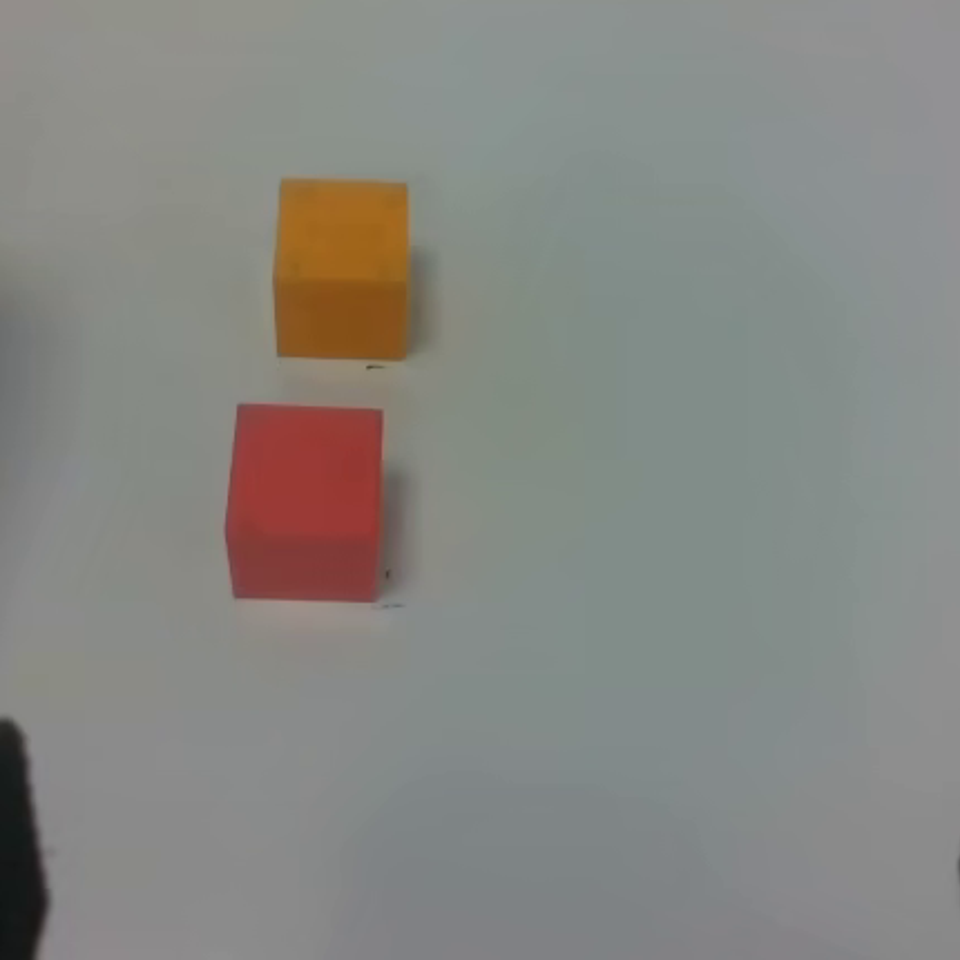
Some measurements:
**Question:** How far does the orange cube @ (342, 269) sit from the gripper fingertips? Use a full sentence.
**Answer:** The distance separating the orange cube @ (342, 269) from the fingertips is 30.3 cm.

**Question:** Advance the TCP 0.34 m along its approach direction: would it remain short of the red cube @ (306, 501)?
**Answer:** no

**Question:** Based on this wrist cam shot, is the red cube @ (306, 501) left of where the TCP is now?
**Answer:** yes

